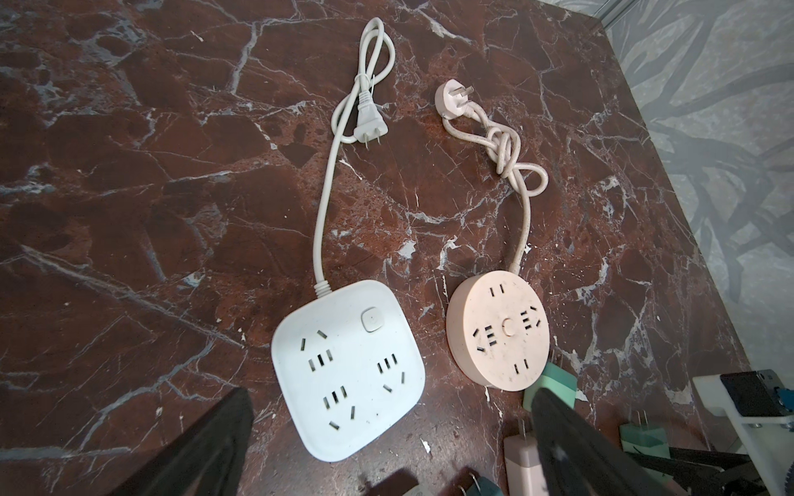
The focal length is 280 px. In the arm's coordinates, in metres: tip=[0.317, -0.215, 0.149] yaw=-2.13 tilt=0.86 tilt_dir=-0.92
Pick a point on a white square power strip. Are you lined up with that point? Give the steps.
White square power strip: at (347, 369)
Spot straight below the gripper: (331, 377)
Error right in the image ≈ 0.012 m
Error up in the image ≈ 0.004 m
Image right, in the arm's axes = (cos(yaw), sin(yaw)) = (cos(-2.13), sin(-2.13)) = (-0.531, -0.848)
Image up, in the arm's axes = (-sin(yaw), cos(yaw)) = (0.848, -0.531)
Move = error right * image right + error up * image up = 0.012 * (-0.531, -0.848) + 0.004 * (0.848, -0.531) = (-0.003, -0.012) m
New position = tip + move = (0.317, -0.215) + (-0.003, -0.012) = (0.314, -0.227) m
Length of the move = sqrt((-0.003)^2 + (-0.012)^2) = 0.012 m
Lined up (within 0.02 m)? 0.012 < 0.02, so yes
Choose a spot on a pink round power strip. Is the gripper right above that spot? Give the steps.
Pink round power strip: at (498, 331)
Spot straight below the gripper: (331, 377)
Error right in the image ≈ 0.150 m
Error up in the image ≈ 0.030 m
Image right, in the arm's axes = (cos(yaw), sin(yaw)) = (cos(-2.13), sin(-2.13)) = (-0.531, -0.848)
Image up, in the arm's axes = (-sin(yaw), cos(yaw)) = (0.848, -0.531)
Move = error right * image right + error up * image up = 0.150 * (-0.531, -0.848) + 0.030 * (0.848, -0.531) = (-0.054, -0.143) m
New position = tip + move = (0.317, -0.215) + (-0.054, -0.143) = (0.263, -0.358) m
Length of the move = sqrt((-0.054)^2 + (-0.143)^2) = 0.153 m
Lined up (within 0.02 m)? 0.153 >= 0.02, so no
